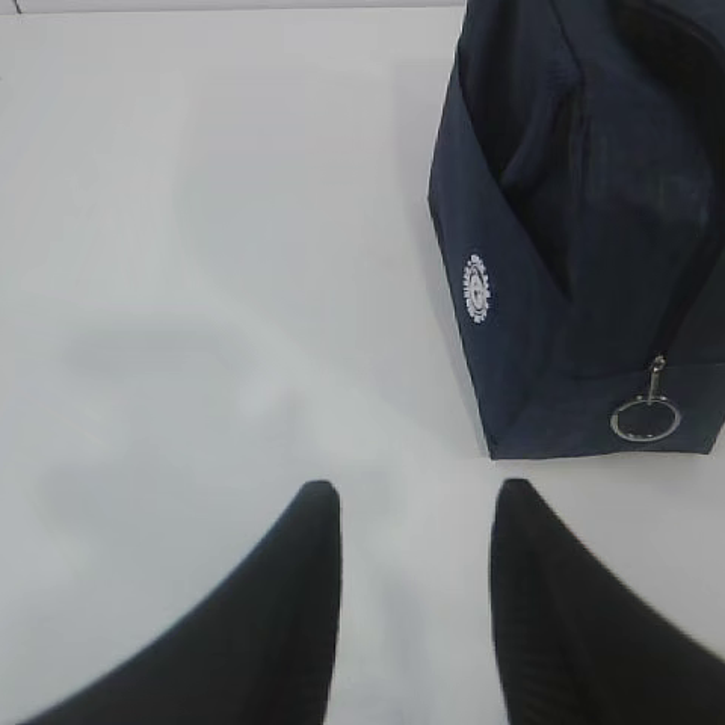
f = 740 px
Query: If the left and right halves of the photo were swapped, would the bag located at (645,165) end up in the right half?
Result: no
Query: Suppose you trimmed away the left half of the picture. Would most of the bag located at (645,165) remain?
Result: yes
